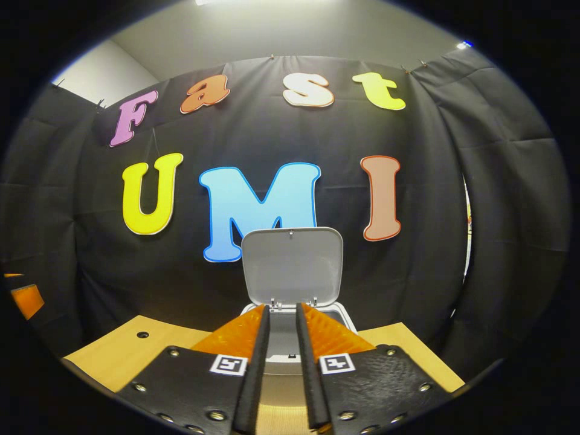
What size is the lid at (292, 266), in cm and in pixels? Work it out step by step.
Real size: about 18.5 cm
Opposite edges: (243, 266), (341, 266)
Size in pixels = 341 - 243 = 98 px
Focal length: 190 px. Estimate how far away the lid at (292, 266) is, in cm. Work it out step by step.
Depth = focal length * real size / size in pixels = 190 * 18.5 / 98 = 35.9 cm
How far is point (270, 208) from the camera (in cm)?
50.4
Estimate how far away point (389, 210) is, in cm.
52.3
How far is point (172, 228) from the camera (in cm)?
52.4
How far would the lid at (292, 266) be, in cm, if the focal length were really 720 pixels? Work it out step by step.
Depth = focal length * real size / size in pixels = 720 * 18.5 / 98 = 135.9 cm
